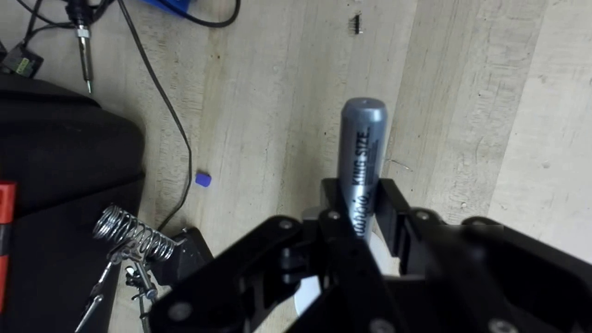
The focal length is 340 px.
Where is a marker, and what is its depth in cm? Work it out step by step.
Location: (363, 143)
Opposite edges: (338, 166), (381, 169)
Size in pixels = sqrt((381 - 338)**2 + (169 - 166)**2) = 43 px
True size ~ 2.0 cm
Depth = focal length * true size / size in pixels = 340 * 2.0 / 43 = 15.8 cm
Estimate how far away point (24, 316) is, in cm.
24.8
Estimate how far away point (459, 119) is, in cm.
28.3
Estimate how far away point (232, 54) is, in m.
0.323
